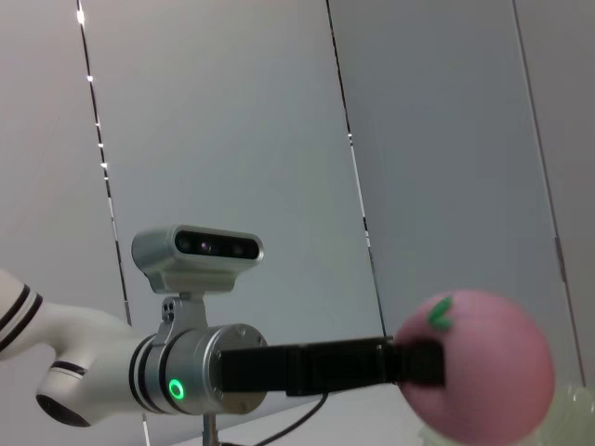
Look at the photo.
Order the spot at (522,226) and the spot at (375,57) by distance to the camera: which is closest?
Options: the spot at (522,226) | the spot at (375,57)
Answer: the spot at (522,226)
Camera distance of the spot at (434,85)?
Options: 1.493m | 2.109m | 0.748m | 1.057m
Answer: 0.748m
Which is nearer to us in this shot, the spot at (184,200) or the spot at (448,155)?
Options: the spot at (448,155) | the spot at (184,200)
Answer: the spot at (448,155)
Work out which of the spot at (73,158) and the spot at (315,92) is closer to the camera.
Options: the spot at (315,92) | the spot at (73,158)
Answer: the spot at (73,158)
